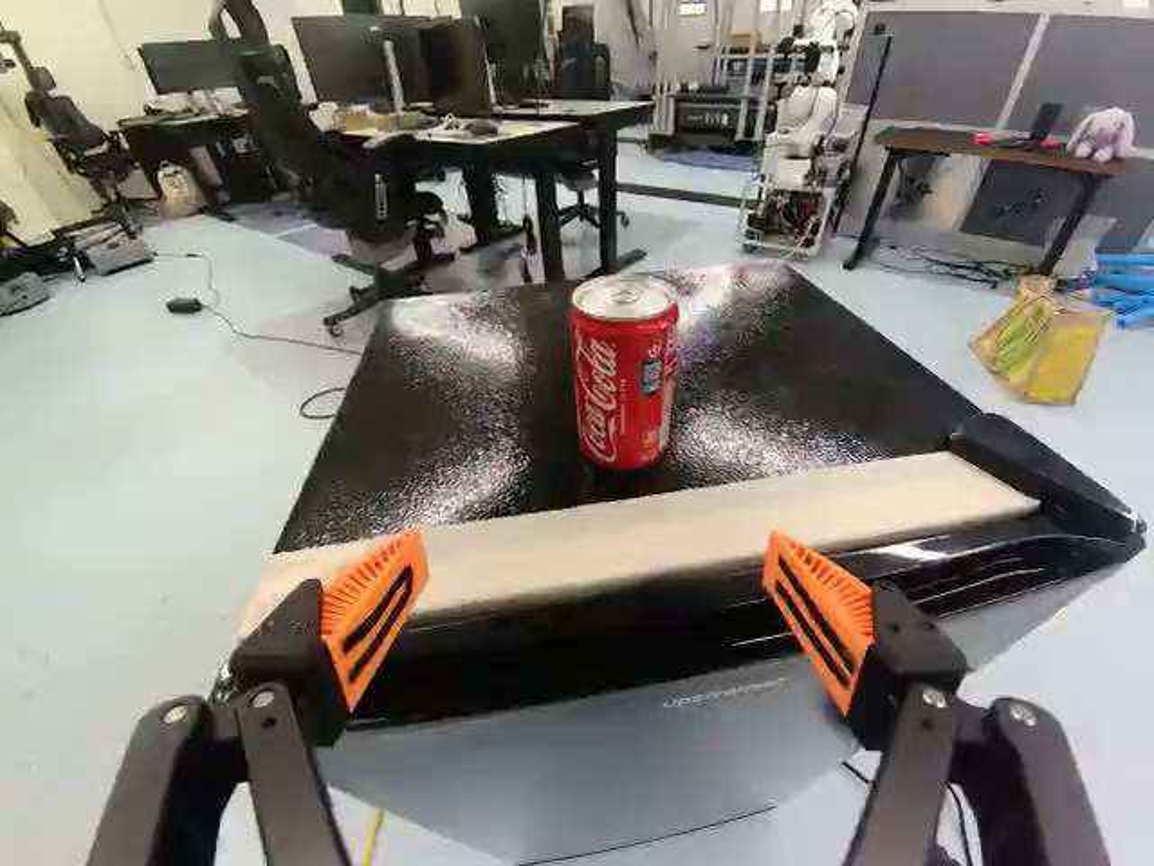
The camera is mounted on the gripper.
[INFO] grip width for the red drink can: 5.6 cm
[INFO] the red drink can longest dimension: 11.3 cm
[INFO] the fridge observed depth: 33.4 cm
